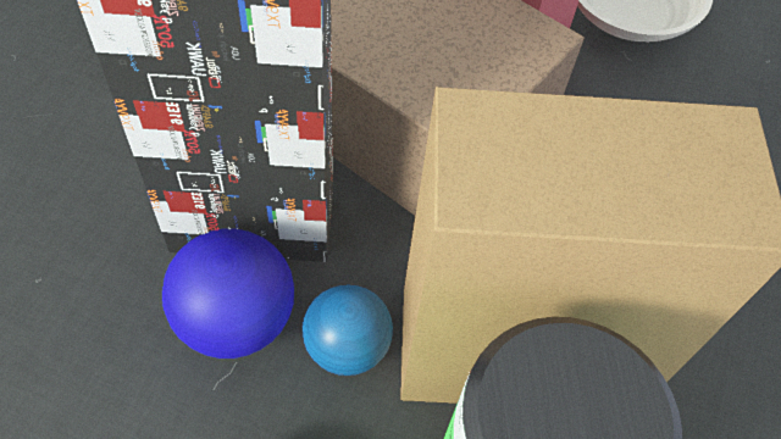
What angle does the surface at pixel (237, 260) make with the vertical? 78°
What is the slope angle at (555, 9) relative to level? 90°
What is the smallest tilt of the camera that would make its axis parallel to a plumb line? 32°
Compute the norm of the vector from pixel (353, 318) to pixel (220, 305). 5.5 centimeters
